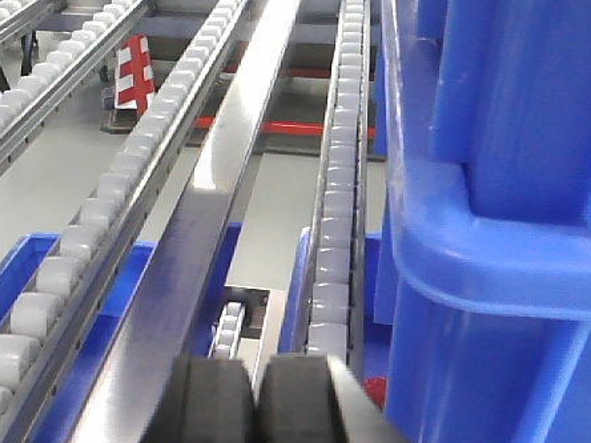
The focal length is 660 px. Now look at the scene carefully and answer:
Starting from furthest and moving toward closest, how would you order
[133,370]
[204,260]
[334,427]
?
[204,260], [133,370], [334,427]

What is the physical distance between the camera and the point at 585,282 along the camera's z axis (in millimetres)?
161

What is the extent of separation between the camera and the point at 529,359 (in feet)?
0.62

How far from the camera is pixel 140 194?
547mm

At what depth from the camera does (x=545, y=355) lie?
7.34 inches

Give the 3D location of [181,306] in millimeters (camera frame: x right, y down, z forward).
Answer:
(-59, 45, 340)

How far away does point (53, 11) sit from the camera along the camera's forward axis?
992mm

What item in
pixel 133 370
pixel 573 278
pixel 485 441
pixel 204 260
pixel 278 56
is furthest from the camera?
pixel 278 56

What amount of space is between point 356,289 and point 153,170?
0.23 meters

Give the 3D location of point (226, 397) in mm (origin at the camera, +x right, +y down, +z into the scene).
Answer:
(-10, 26, 97)

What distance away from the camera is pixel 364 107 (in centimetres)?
72.7

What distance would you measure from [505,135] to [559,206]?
2.2 cm

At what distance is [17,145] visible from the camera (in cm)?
63.8

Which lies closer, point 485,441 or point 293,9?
point 485,441

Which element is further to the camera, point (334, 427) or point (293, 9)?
point (293, 9)

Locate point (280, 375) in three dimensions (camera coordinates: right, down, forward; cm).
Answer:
(-0.2, 2.4, 10.4)

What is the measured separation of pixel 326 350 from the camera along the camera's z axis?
1.340ft

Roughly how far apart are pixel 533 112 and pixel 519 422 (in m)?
0.10

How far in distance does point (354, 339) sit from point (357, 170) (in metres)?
0.22

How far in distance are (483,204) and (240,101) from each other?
436 mm

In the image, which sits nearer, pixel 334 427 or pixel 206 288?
pixel 334 427

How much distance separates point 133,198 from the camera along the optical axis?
532 millimetres

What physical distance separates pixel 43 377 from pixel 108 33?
0.56m
